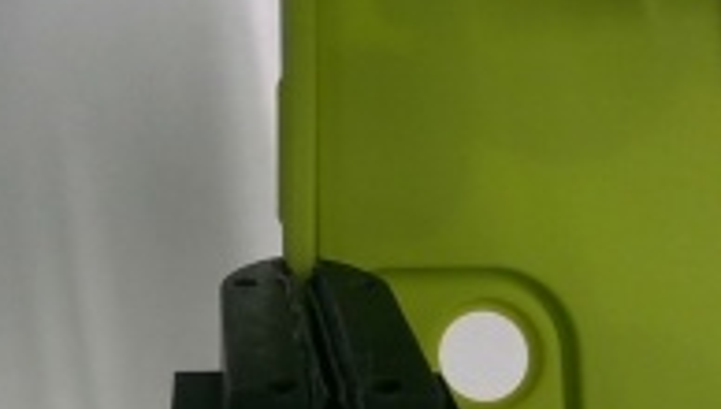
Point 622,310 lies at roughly 0.13 m from the camera.
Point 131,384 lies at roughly 0.18 m from the camera.
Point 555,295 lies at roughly 0.13 m from the camera.
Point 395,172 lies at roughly 0.13 m from the camera.
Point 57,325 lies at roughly 0.17 m from the camera.
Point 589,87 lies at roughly 0.14 m from the camera.
